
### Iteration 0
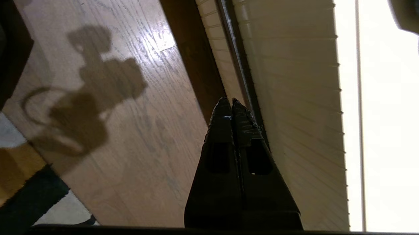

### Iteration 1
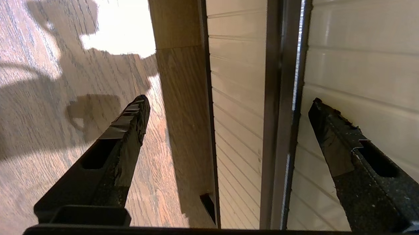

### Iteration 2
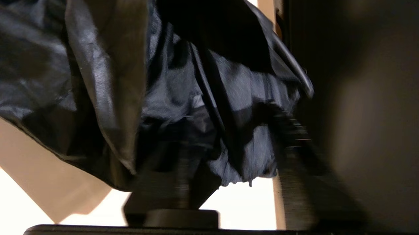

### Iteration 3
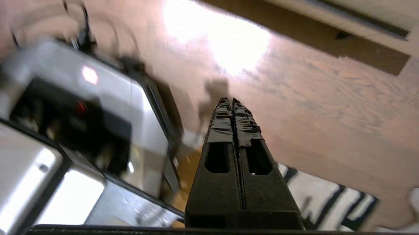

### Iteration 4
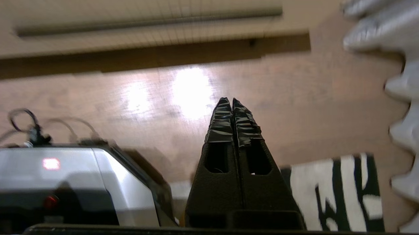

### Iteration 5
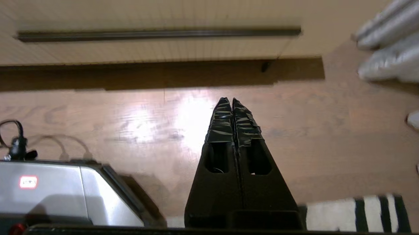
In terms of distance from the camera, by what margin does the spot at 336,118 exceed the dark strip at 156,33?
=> Roughly 27.0 centimetres.
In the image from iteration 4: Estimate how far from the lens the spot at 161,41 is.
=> Its depth is about 64.3 centimetres.
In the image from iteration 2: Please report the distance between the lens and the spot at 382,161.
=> 31.9 centimetres or so.
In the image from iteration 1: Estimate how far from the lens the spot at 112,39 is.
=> 32.6 centimetres or so.
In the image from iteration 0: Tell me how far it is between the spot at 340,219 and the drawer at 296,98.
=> About 14.6 centimetres, straight-line.
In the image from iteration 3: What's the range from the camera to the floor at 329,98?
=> Somewhere near 69.5 centimetres.
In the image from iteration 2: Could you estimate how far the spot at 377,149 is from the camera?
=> Depth: 31.6 centimetres.
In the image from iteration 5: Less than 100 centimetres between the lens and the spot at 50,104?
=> Yes
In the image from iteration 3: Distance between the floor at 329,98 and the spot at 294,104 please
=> Straight line: 11.1 centimetres.
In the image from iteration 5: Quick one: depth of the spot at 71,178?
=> The depth is 42.2 centimetres.
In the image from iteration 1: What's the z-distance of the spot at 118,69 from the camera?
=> Approximately 34.4 centimetres.
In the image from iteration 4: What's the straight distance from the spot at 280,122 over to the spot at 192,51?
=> Roughly 40.3 centimetres.
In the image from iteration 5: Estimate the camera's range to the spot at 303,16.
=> 42.6 centimetres, roughly.
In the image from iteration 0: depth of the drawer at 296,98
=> It's roughly 22.0 centimetres from the lens.
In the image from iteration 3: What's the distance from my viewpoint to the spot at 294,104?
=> About 71.2 centimetres.
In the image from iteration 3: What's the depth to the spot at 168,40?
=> Estimated at 69.9 centimetres.
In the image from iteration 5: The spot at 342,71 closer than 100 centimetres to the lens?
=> Yes
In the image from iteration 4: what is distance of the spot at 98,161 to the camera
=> I'd estimate 50.0 centimetres.
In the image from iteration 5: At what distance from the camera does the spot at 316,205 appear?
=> I'd estimate 66.4 centimetres.
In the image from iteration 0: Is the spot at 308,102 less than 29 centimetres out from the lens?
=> Yes
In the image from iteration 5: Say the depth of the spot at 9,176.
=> The camera is 42.0 centimetres from the spot at 9,176.
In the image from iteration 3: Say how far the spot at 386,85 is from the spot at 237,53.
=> It comes to 47.4 centimetres.
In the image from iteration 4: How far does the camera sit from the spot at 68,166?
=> Approximately 49.8 centimetres.
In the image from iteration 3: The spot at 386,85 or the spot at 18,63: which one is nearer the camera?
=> That's the spot at 18,63.
